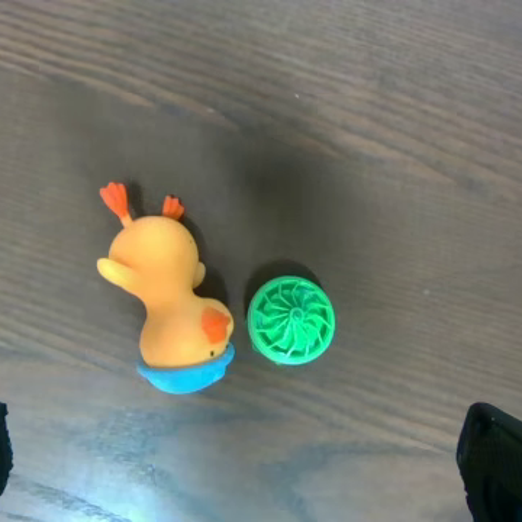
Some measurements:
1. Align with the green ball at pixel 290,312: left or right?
Right
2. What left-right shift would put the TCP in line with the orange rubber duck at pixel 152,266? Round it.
4 centimeters left
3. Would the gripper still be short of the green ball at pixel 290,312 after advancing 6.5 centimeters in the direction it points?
Yes
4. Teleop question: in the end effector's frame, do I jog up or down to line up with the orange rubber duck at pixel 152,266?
Down
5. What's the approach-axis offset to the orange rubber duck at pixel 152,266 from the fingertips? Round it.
Approx. 16 centimeters
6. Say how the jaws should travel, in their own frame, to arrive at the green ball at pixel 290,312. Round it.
4 centimeters right, 7 centimeters down and 16 centimeters forward
